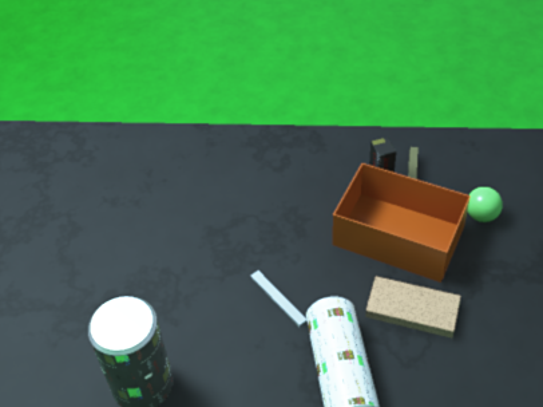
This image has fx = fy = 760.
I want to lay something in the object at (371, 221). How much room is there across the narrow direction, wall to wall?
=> 0.089 m.
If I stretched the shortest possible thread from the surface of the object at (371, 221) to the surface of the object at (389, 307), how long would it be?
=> 0.022 m.
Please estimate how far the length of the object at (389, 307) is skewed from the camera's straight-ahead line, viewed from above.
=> 69°.
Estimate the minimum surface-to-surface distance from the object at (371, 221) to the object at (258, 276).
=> 0.095 m.
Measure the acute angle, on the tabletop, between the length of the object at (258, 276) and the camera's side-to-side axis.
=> 52°.
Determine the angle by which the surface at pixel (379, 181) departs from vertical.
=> 0°.
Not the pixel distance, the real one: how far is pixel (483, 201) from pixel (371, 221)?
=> 0.138 m.
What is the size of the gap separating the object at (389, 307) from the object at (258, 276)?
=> 0.066 m.
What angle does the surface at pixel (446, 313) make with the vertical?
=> 90°.
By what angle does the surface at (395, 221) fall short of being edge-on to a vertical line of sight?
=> 90°.
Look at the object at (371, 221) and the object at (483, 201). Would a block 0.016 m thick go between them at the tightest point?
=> No.
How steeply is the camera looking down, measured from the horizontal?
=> 48°.
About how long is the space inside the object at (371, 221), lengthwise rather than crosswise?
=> 0.134 m.
